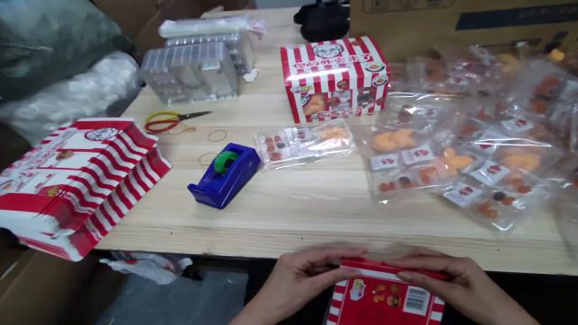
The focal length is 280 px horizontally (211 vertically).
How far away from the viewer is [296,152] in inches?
22.83

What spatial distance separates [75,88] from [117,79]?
141 mm

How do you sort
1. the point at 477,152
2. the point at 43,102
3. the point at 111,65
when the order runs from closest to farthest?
the point at 477,152, the point at 43,102, the point at 111,65

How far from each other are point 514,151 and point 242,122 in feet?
1.826

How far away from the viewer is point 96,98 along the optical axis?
0.913 meters

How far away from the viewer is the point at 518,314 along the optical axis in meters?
0.240

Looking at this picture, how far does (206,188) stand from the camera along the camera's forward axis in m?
0.489

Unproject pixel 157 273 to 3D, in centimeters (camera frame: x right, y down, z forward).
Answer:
(-36.2, 41.1, 76.9)

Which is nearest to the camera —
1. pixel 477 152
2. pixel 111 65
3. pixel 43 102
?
pixel 477 152

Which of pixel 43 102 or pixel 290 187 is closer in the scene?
pixel 290 187

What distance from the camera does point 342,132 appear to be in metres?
0.599

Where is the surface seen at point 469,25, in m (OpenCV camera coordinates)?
(0.394, -0.392, 0.629)

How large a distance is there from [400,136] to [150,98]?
64.6 centimetres

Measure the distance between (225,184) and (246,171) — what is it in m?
0.063

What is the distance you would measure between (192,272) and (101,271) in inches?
12.28

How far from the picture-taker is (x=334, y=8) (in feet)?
2.979

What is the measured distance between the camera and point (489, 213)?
420mm

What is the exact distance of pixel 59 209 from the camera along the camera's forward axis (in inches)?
16.76

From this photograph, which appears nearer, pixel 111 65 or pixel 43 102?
pixel 43 102

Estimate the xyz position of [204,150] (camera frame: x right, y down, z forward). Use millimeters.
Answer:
(-183, -31, 646)

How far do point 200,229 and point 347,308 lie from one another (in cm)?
30.0

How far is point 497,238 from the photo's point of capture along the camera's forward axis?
400mm
